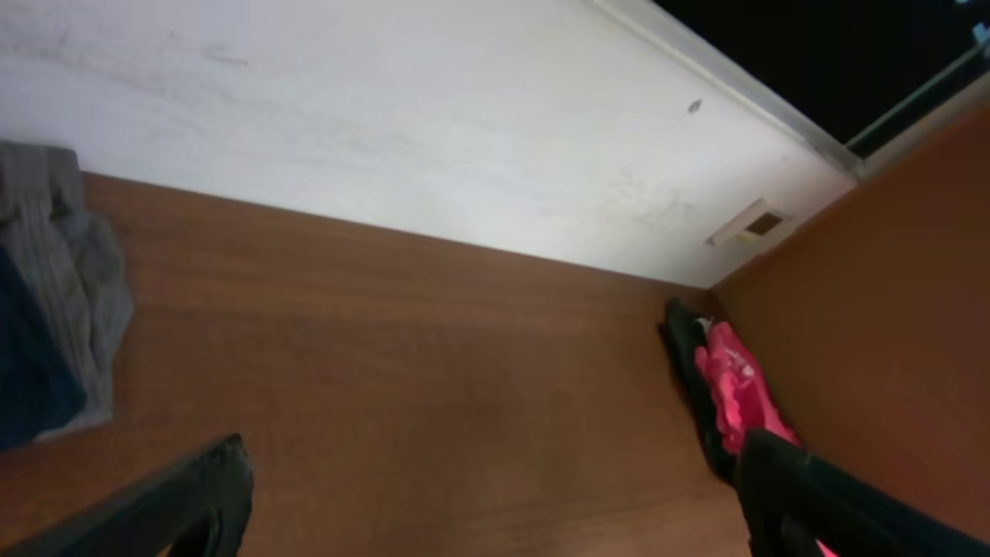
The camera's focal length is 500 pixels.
Input: The gripper must shift which way to line up with the navy cloth seen at (42, 396), left or right?
Output: left
Input: If the end effector travels 40 cm straight along where it's pointed, does it stop short of the navy cloth seen at (42, 396)? (yes/no)
Output: No.
